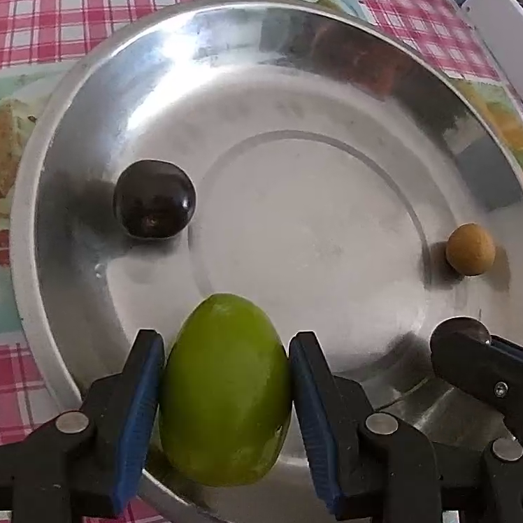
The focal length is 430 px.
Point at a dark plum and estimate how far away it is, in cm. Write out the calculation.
Location: (153, 192)
Edges: (112, 199), (195, 199)
Apparent size = 195 - 112 = 83 px
True size: about 2.8 cm
Depth = focal length * true size / apparent size = 430 * 2.8 / 83 = 14.5 cm
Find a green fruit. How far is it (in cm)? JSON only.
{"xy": [227, 375], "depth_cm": 10.3}
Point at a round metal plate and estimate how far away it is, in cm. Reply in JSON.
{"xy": [332, 157], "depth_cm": 19.5}
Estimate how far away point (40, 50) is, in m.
0.18
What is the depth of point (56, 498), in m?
0.06
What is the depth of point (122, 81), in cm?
15.6
